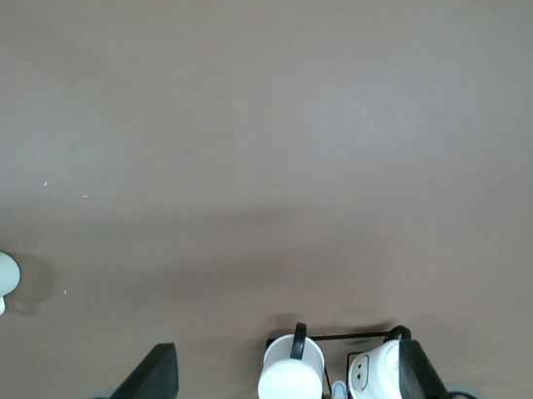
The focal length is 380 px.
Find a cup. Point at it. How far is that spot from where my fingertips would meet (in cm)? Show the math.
Where the fingertips would meet: pixel (288, 348), depth ≈ 16.4 cm
Cup: pixel (290, 380), depth ≈ 49.8 cm
Forward = object depth - fingertip depth = 49.8 - 16.4 = 33.4 cm
Right of the fingertips ≈ -2.0 cm
Down from the fingertips ≈ 16.5 cm
Total distance = √(forward² + right² + down²) = √(33.4² + (-2.0)² + 16.5²) = 37.3 cm
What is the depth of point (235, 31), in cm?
57.3
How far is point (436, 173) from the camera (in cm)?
60.6
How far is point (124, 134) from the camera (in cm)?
59.6
